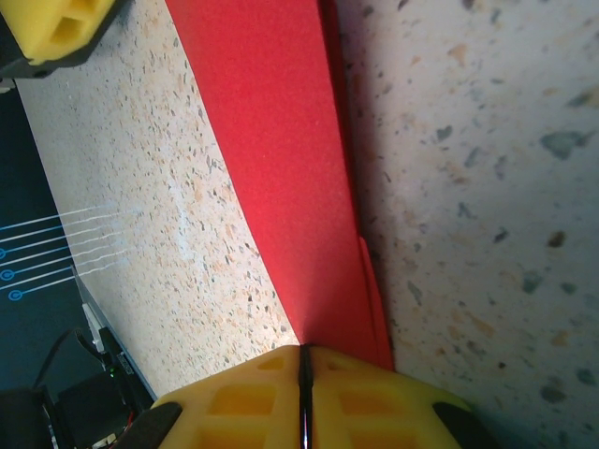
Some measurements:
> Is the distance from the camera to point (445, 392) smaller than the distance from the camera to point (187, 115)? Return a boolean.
true
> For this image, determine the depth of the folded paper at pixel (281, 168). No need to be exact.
8 cm
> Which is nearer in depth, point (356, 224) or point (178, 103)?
point (356, 224)
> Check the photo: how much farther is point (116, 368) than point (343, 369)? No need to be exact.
32 cm
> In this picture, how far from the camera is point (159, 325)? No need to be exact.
23 cm
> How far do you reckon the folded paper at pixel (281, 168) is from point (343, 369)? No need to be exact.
4 cm
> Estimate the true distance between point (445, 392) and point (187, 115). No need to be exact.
10 cm
